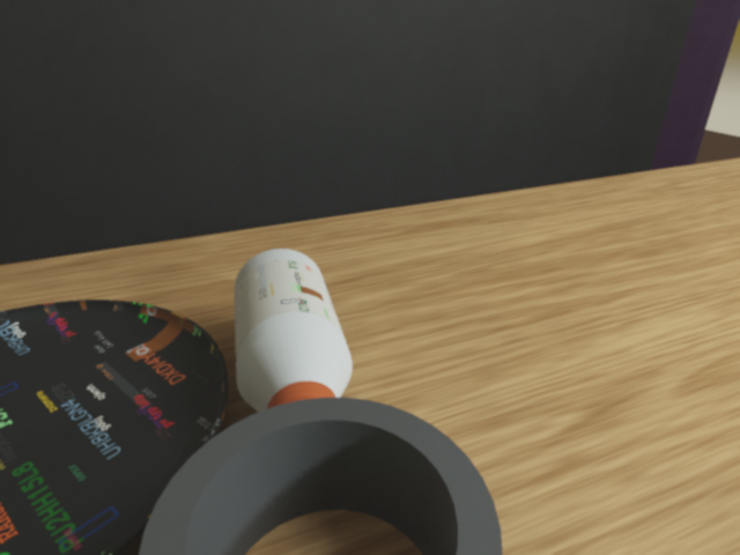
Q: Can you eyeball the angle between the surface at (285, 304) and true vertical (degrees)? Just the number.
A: 88
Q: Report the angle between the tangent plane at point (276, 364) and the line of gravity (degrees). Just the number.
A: 51
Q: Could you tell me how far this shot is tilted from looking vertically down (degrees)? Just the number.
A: 62
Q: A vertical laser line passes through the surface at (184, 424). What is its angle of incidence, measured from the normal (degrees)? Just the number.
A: 0
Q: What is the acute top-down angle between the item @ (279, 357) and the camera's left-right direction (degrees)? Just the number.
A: 76
